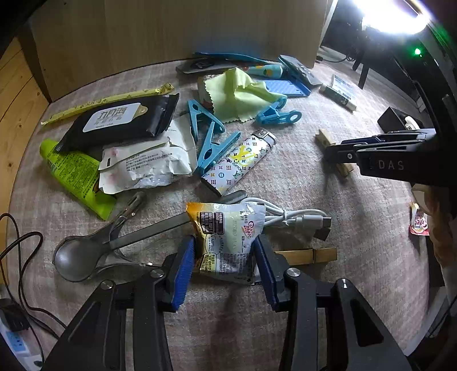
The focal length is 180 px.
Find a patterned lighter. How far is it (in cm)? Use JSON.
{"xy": [242, 157], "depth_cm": 13.7}
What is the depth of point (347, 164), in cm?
14.4
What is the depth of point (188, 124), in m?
0.15
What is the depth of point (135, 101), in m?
0.15
